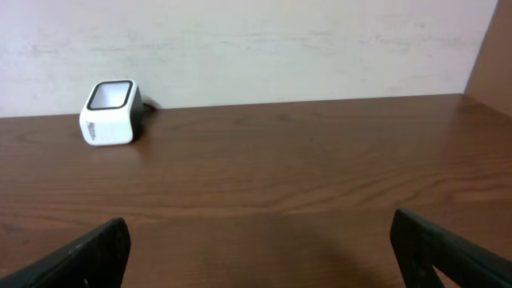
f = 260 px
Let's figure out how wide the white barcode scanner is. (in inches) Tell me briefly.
The breadth of the white barcode scanner is about 4.2 inches.
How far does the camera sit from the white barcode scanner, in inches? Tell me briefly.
Looking through the camera, the white barcode scanner is about 17.2 inches away.
